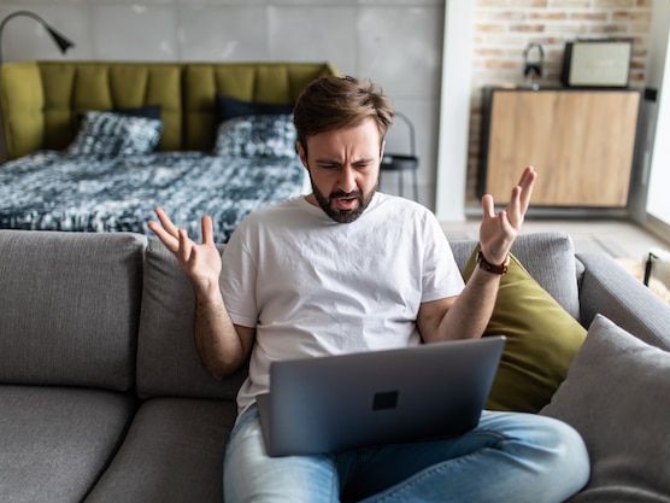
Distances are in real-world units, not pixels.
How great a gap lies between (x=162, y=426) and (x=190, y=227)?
4.02 ft

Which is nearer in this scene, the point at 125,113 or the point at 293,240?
the point at 293,240

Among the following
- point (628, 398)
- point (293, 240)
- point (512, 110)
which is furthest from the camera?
point (512, 110)

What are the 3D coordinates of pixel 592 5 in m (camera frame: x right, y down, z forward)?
(1.68, -1.60, 4.42)

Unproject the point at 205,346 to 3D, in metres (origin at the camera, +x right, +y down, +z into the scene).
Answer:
(-0.28, 0.21, 1.47)

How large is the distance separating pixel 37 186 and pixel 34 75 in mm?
1604

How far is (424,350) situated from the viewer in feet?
3.58

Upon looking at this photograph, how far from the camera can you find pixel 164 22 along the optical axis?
14.7ft

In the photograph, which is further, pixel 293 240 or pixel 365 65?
pixel 365 65

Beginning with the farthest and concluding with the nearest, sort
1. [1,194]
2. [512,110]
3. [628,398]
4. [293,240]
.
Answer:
[512,110]
[1,194]
[293,240]
[628,398]

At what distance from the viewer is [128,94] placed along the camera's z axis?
14.6ft

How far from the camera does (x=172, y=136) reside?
4.47 m

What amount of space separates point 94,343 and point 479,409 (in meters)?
0.96

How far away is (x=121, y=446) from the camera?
4.91 ft

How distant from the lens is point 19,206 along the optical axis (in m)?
2.76

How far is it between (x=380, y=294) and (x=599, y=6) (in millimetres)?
3794

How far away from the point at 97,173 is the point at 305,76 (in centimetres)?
154

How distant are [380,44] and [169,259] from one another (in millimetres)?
3238

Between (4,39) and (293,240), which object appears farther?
(4,39)

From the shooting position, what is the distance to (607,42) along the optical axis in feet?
13.9

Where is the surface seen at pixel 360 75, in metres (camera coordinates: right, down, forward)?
(0.17, -1.19, 4.56)

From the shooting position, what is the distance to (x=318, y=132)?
1412mm

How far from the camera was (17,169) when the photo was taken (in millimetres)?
3680
